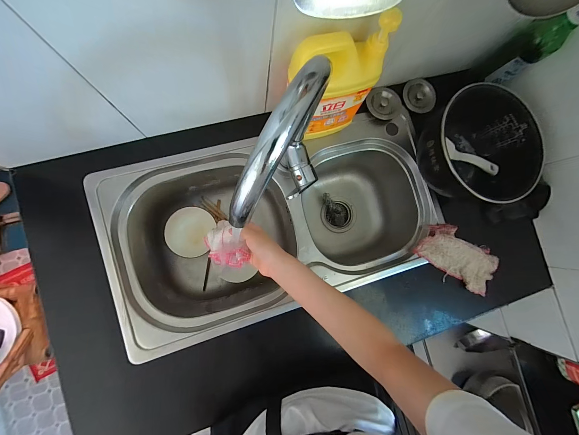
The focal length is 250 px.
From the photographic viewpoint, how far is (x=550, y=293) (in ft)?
2.038

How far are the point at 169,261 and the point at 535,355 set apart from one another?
107.0 centimetres

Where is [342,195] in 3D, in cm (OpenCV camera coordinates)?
(16.2, -6.8, 75.2)

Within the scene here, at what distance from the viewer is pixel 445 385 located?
28.4 centimetres

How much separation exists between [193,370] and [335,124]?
1.944 ft

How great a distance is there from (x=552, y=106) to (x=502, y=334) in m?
0.676

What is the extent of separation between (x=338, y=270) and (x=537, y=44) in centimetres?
57.2

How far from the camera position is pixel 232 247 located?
1.453ft

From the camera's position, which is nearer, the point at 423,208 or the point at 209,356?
the point at 209,356

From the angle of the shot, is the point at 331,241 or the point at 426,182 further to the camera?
the point at 331,241

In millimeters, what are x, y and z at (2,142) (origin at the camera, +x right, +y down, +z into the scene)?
(-498, -130, 434)

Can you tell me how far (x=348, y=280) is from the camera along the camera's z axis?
0.545m

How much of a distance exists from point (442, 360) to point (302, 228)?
1.182 metres

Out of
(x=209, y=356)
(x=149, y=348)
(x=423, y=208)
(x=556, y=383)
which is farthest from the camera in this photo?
(x=556, y=383)

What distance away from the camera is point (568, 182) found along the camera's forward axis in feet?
3.004

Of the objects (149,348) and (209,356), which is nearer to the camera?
(149,348)

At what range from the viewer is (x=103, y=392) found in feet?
1.568

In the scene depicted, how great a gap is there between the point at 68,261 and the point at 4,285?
41.66 inches

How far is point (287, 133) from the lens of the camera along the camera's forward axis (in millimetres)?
199

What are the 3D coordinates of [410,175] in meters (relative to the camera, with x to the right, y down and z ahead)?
(0.291, -0.099, 0.596)

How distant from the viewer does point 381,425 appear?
1.249 ft

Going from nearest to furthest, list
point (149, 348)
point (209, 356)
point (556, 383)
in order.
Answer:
point (149, 348)
point (209, 356)
point (556, 383)

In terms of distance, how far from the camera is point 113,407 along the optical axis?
477mm
